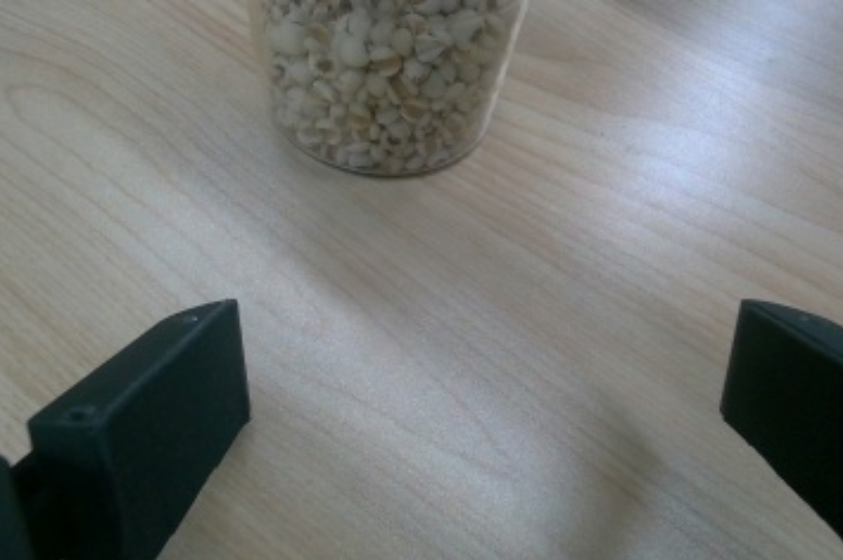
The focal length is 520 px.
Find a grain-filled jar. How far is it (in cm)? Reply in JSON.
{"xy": [383, 67], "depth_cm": 11.1}
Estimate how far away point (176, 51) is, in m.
0.151
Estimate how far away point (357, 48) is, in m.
0.108
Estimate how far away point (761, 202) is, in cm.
15.8
